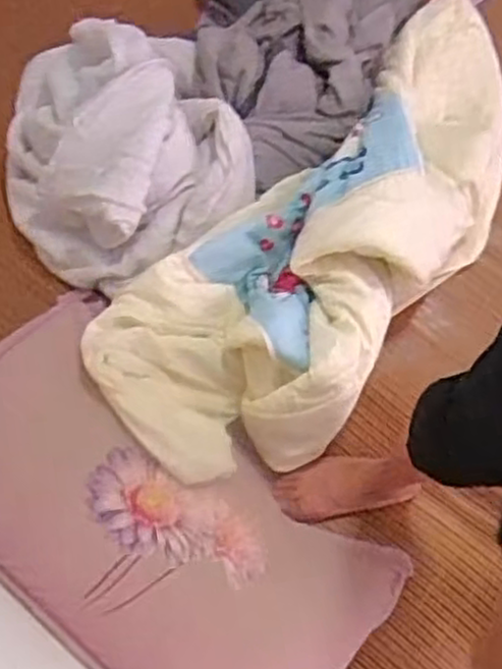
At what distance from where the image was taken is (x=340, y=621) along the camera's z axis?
3.643ft

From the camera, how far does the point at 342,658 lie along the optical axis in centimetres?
107.5

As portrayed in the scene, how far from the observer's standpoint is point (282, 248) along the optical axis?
1.215 m

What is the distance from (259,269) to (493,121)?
0.548 m

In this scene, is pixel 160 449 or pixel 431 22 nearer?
pixel 160 449

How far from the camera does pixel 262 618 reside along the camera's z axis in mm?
1083

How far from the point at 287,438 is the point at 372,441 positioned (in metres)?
0.154

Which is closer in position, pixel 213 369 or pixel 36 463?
pixel 36 463

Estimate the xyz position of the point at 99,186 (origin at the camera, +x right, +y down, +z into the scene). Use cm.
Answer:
(-22.9, -22.2, 113.4)

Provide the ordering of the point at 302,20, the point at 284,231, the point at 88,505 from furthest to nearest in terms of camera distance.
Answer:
1. the point at 302,20
2. the point at 284,231
3. the point at 88,505

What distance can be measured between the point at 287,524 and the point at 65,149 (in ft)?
2.208

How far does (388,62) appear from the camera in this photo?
136.0 centimetres

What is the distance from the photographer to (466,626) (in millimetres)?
1125

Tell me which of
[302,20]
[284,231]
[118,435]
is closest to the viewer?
[118,435]

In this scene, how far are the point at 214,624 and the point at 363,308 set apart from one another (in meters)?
0.506

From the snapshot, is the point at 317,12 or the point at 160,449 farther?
the point at 317,12

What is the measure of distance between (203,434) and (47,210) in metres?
0.461

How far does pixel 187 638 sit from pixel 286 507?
25.4 centimetres

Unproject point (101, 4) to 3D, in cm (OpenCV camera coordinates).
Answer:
(-33.2, -72.8, 168.3)

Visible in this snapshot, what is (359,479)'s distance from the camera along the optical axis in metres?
1.196

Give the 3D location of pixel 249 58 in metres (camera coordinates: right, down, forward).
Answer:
(-0.003, -0.465, 1.295)

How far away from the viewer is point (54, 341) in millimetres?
1150

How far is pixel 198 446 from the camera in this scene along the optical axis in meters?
1.065
